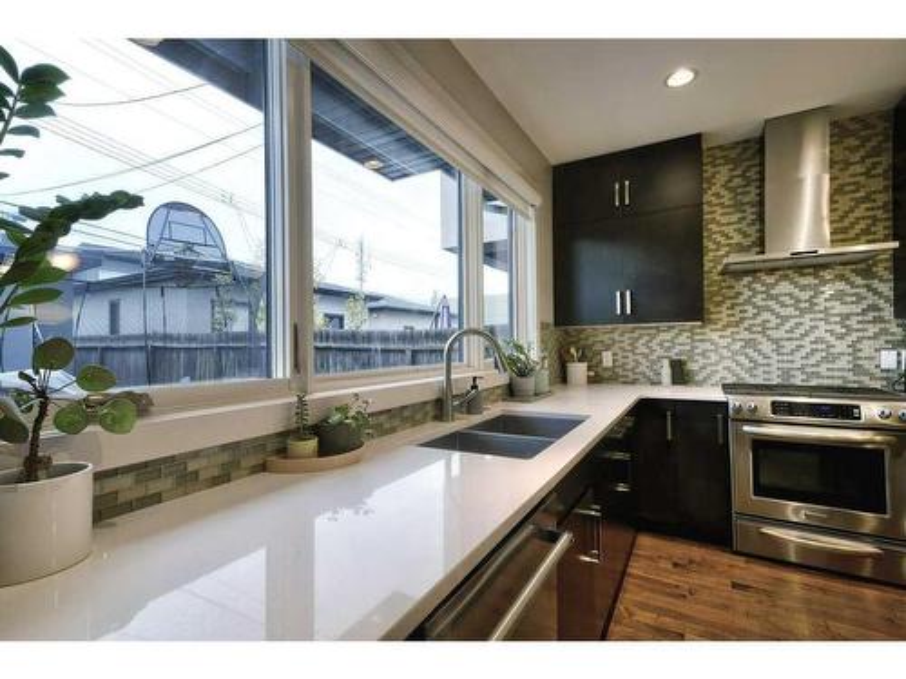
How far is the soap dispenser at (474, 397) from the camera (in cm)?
184.7
